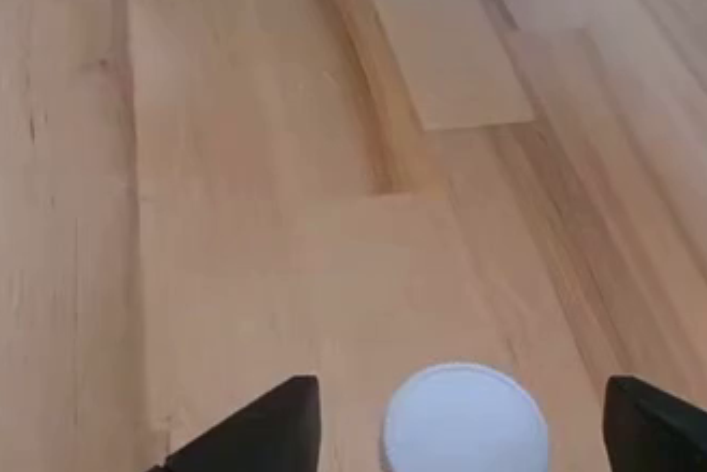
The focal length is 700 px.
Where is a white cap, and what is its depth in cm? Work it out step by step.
Location: (464, 438)
Endpoints: (382, 445), (546, 445)
Size in the image = 546 - 382 = 164 px
Real size ≈ 2.5 cm
Distance from the camera = focal length * real size / size in the image = 700 * 2.5 / 164 = 10.7 cm
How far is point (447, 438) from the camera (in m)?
0.105
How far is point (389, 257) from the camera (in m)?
0.204
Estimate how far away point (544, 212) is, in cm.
22.0
